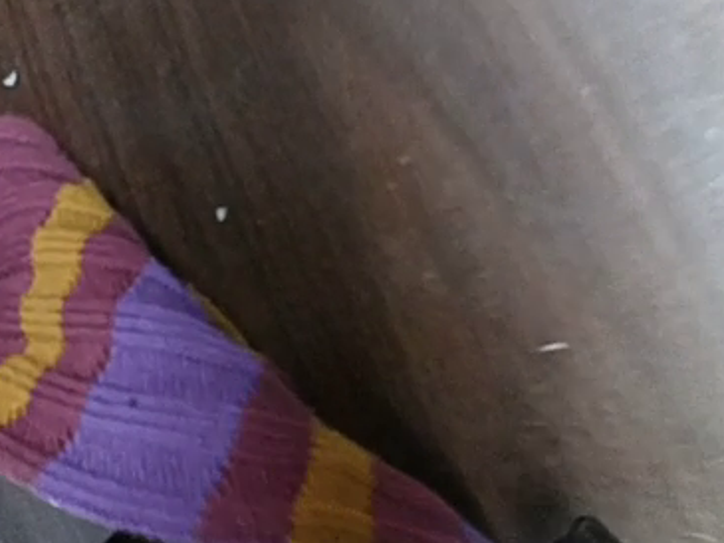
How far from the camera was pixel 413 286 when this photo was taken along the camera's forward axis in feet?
0.372

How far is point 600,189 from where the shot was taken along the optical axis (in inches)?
4.01

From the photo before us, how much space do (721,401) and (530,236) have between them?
0.044 meters

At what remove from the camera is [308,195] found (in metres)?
0.116

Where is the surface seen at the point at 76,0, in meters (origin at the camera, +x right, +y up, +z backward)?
(-0.060, 0.055, -0.122)

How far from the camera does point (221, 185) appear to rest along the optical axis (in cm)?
12.0

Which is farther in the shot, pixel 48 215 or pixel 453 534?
pixel 48 215

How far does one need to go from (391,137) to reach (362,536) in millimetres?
63

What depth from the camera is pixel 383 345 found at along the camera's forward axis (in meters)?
0.117

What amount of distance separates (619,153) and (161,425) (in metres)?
0.082

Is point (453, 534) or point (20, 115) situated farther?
point (20, 115)

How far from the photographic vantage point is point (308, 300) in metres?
0.119

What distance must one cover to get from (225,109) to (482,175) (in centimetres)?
4.8

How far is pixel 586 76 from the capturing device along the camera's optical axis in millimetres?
99

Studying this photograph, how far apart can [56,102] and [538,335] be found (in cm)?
10.6

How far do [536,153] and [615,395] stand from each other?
0.043m

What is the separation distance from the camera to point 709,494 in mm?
106

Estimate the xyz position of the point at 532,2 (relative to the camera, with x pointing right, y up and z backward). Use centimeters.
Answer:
(2.8, 4.3, -9.9)

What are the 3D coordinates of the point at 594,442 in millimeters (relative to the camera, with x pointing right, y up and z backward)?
(40, -30, -110)

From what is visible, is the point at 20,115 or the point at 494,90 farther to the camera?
the point at 20,115

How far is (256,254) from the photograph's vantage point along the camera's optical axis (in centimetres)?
12.1
